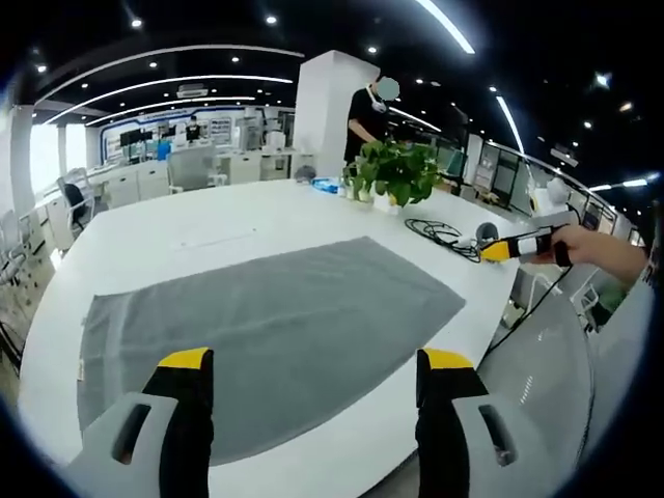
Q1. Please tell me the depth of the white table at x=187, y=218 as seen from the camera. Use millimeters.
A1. I'd estimate 627 millimeters.

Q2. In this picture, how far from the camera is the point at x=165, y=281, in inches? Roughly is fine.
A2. The point at x=165, y=281 sits about 14 inches away.

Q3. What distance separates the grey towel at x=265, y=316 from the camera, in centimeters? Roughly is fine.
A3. 33 centimeters.

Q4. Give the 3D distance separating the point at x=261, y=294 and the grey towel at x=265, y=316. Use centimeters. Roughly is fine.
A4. 6 centimeters or so.

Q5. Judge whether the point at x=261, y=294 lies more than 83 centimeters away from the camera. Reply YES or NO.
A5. NO

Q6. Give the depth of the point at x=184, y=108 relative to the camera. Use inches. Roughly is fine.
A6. It's 170 inches away.

